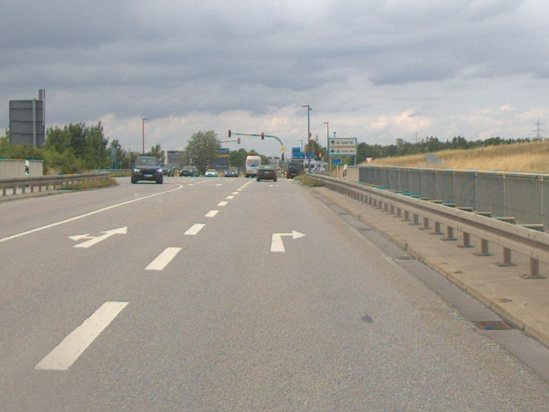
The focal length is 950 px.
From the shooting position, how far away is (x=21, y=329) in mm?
8600

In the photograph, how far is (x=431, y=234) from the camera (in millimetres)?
18776

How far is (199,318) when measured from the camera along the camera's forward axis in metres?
9.34

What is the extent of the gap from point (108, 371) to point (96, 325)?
1.89 metres

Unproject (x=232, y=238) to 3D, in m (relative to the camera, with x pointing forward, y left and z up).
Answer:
(19.01, 0.83, -0.62)

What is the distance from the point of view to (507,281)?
1145 cm

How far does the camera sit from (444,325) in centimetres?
905

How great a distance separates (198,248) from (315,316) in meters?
7.66

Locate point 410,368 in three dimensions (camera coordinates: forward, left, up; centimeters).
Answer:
(719, -102, -116)

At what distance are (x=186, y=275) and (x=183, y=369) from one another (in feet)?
18.5

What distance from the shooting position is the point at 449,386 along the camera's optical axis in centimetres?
656

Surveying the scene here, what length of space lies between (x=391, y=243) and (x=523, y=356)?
10.2 metres

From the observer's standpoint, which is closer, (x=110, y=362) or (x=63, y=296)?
(x=110, y=362)

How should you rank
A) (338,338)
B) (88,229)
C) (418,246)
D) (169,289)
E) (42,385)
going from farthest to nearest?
(88,229) → (418,246) → (169,289) → (338,338) → (42,385)

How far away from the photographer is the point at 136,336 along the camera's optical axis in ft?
27.4

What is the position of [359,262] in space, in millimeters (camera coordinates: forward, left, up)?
(14517, -1300, -824)

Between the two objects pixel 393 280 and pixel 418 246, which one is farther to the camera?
pixel 418 246

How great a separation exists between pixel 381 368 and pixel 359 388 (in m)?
0.63

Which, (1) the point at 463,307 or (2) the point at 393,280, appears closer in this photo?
(1) the point at 463,307

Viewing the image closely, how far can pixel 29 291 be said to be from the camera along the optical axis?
11162 millimetres

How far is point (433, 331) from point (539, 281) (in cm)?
319

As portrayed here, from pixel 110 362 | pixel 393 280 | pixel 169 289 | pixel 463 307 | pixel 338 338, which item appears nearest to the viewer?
pixel 110 362

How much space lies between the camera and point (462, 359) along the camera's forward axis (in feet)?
24.4
